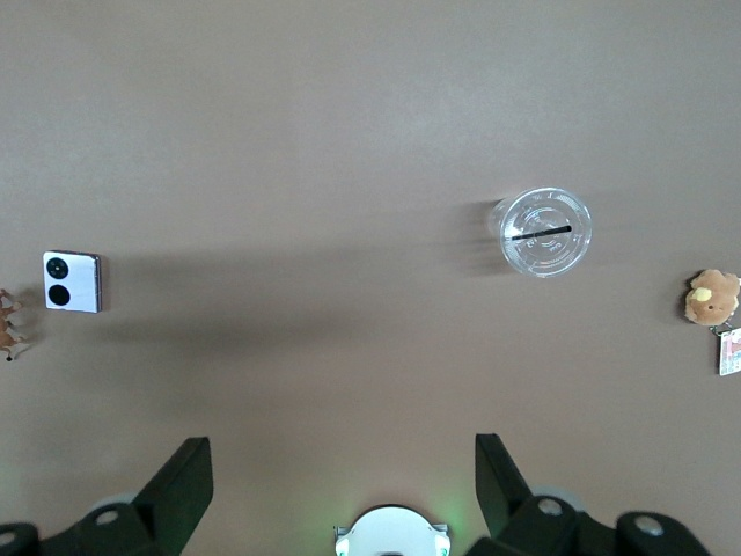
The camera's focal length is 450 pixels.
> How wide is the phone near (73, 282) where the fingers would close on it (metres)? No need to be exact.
0.08 metres
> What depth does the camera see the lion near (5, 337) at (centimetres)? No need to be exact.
65 centimetres
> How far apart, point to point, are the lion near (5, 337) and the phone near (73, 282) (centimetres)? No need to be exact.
14 centimetres
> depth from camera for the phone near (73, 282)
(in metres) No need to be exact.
0.64 metres
